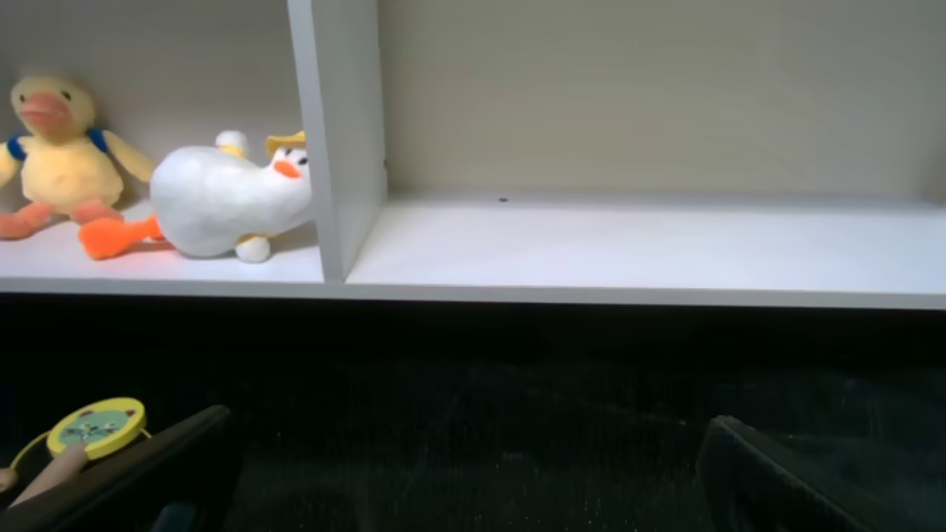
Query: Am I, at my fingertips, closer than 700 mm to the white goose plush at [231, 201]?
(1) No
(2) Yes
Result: (2)
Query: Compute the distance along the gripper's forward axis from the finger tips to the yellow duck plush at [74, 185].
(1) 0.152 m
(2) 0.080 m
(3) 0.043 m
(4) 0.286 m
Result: (4)
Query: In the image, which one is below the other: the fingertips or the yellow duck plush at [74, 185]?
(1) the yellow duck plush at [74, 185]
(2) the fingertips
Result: (2)
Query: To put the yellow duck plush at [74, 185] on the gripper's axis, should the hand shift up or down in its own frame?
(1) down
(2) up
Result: (1)
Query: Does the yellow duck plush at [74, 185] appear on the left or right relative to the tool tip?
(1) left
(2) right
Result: (1)
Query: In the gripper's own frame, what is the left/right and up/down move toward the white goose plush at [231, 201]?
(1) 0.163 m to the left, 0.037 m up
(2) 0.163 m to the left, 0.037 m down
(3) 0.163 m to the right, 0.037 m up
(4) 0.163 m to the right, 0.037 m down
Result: (2)
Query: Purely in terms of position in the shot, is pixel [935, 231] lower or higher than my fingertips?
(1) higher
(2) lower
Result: (1)
